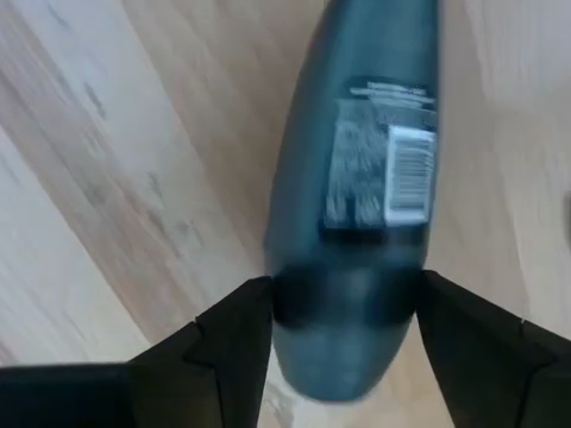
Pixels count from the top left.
[request] closer to camera: the surface at 382,153 or the surface at 1,133?
[reply] The surface at 382,153.
[request] What's the distance from my viewpoint to the surface at 12,312 (centimetres)?
[reply] 13.1 cm.
[request] Of the two, the surface at 146,341 and the surface at 395,302, which one is farther back?
[reply] The surface at 146,341.
[request] Can you tell me whether the surface at 476,352 or the surface at 218,90 is closer to the camera?
[reply] The surface at 476,352.
[request] The surface at 146,341 to the surface at 12,312, how far (centimetres)?
[reply] 4.4 cm.
